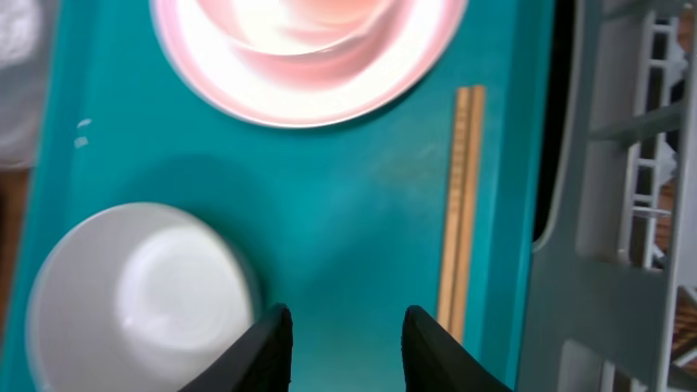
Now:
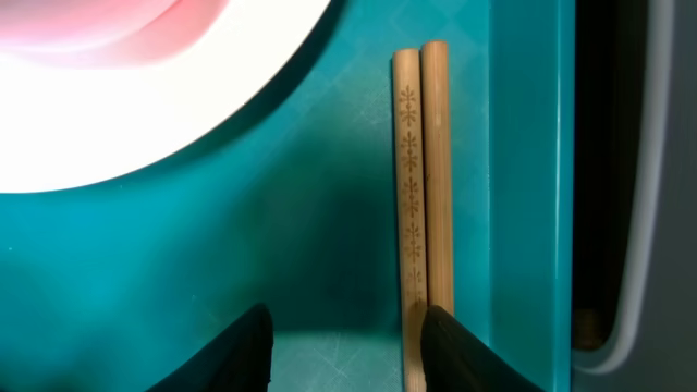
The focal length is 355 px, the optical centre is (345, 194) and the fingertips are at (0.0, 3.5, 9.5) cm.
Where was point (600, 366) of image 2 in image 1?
[539, 245]
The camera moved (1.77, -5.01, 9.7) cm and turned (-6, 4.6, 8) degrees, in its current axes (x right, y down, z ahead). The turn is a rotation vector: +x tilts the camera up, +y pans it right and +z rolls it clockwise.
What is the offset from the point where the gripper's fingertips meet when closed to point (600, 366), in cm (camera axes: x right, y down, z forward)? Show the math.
Match in image 1: (539, 245)
Lens distortion: small
With the camera's turn undone = (539, 245) rotated by (6, -4.6, -8) degrees = (505, 182)
Shift in y = 182 - 366 = -184 px
Pixels from centre = 182 - 194 = -12 px
Depth = (focal length · move down - pixels from centre · move ahead) / shift = (355 · (-5.01) - (-12) · 9.7) / (-184) = (-1778.55 - (-116.4)) / (-184) = -1662.15 / (-184) = 9.0 cm
Right of the camera = (x - centre x) · depth / focal length = (600 - 345) · 9.0 / 355 = 6.5 cm
Down from the camera = (y - centre y) · depth / focal length = (366 - 194) · 9.0 / 355 = 4.4 cm
From the fingertips = (right, down, depth) - fingertips = (6.5, 4.4, 9.0) - (0.0, 3.5, 9.5) = (6.5, 0.9, -0.5) cm
Between the fingers? no
